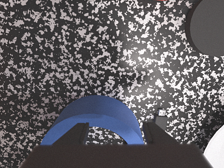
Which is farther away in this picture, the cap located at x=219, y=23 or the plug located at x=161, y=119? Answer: The plug.
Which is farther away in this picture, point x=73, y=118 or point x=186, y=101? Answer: Point x=186, y=101.
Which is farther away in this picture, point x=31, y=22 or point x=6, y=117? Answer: Point x=6, y=117.
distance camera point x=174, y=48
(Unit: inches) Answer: 7.0 in.
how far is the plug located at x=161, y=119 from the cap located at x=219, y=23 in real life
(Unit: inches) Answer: 4.4 in.
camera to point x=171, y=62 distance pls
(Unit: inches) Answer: 7.2 in.
